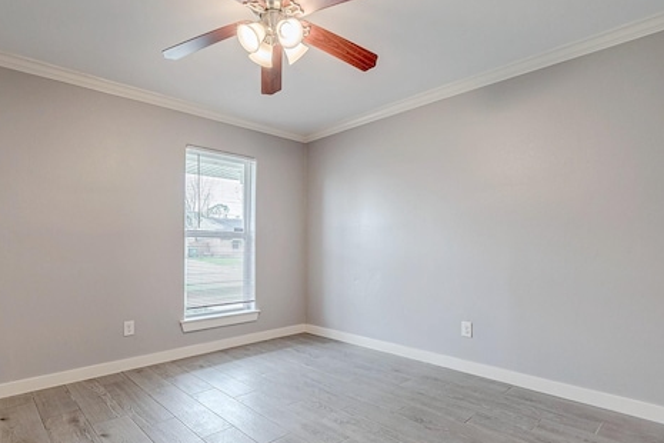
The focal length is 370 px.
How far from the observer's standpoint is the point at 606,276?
2.43 m

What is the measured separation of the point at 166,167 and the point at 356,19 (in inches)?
81.2

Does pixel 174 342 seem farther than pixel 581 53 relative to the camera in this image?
Yes

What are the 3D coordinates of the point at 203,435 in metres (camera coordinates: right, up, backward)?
(-0.71, -1.18, -1.91)

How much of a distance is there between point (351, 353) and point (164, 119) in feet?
9.11

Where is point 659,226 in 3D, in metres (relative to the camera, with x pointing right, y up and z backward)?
(1.93, -0.04, -2.28)

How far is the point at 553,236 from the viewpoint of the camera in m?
2.65

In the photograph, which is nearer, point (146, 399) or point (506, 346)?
point (146, 399)

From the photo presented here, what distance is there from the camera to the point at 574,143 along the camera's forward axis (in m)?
2.59

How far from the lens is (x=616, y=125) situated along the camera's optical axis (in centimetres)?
245

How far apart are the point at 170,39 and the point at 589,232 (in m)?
3.00

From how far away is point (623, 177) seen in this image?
2406 mm

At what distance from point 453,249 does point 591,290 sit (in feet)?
3.21

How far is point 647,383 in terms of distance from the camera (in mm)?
2253

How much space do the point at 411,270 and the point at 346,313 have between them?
37.3 inches

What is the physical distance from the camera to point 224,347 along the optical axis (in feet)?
11.6

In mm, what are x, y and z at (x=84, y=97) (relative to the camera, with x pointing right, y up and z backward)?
(-1952, 963, -2835)

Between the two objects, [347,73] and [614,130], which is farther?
[347,73]

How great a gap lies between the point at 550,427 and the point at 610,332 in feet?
2.50

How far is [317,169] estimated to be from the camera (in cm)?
434

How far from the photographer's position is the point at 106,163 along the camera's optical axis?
9.57 feet
